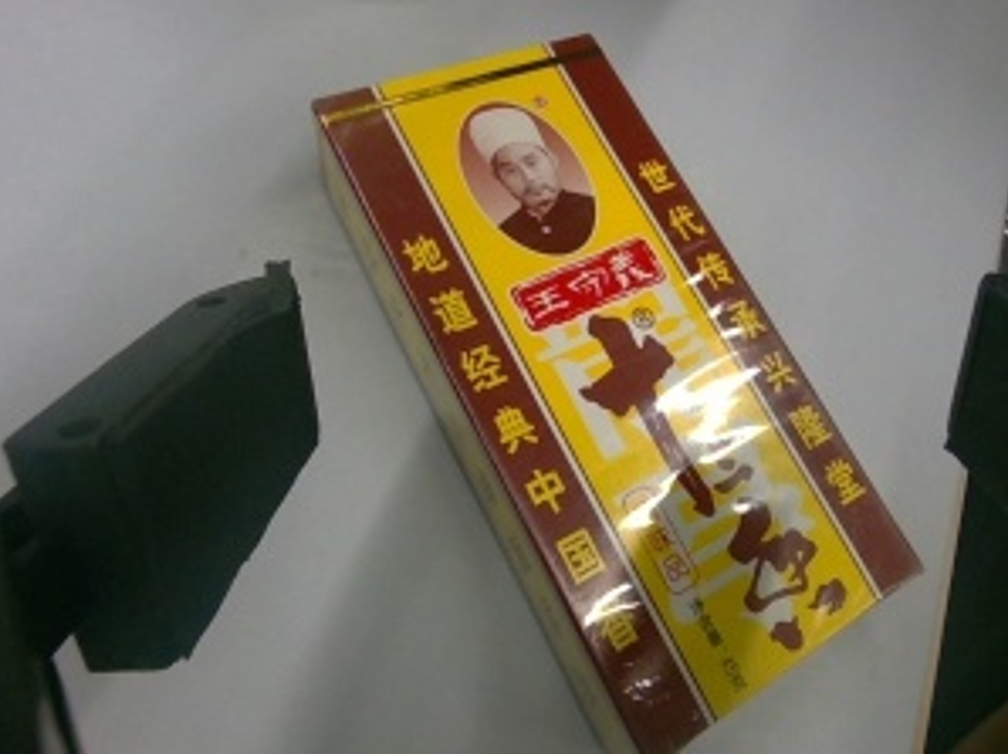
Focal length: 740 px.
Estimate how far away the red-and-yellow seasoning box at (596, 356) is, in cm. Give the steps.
Actual size ≈ 11.8 cm
Endpoints: (438, 72), (775, 678)
Size in the image = √((775 − 438)² + (678 − 72)²) = 693 px
Depth = focal length × actual size / size in the image = 740 × 11.8 / 693 = 12.6 cm
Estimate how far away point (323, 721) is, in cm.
11.3
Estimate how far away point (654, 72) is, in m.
0.185
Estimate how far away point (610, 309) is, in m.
0.127
